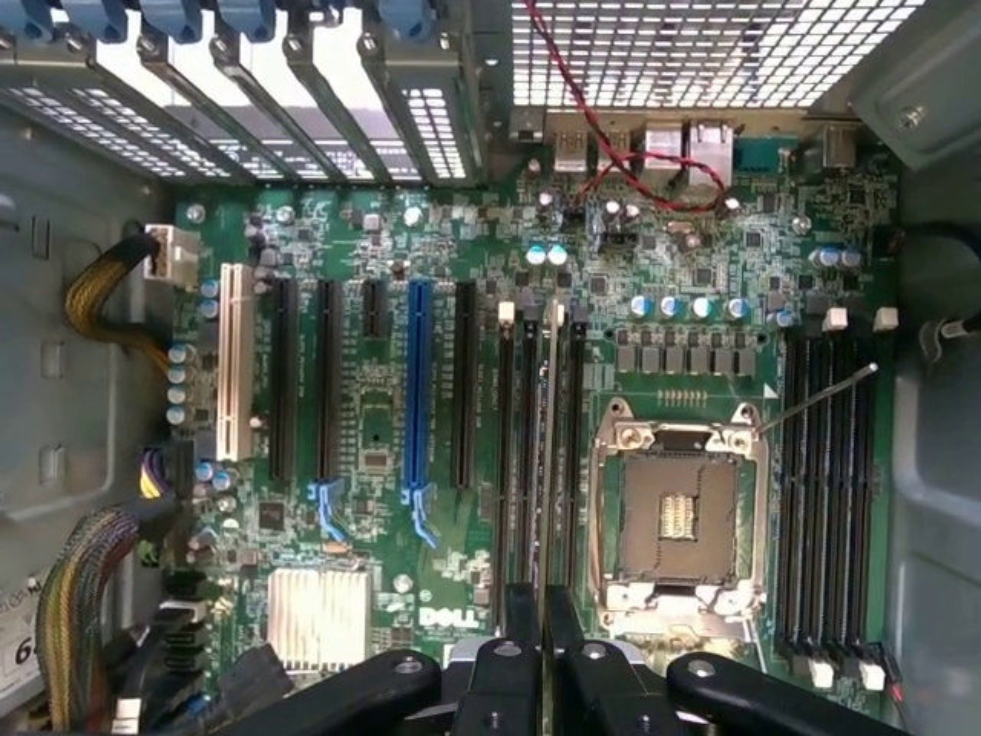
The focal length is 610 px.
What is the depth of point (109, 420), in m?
0.248
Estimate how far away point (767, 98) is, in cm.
21.8
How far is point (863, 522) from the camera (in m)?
0.258
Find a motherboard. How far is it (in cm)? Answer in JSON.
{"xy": [445, 397], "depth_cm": 27.1}
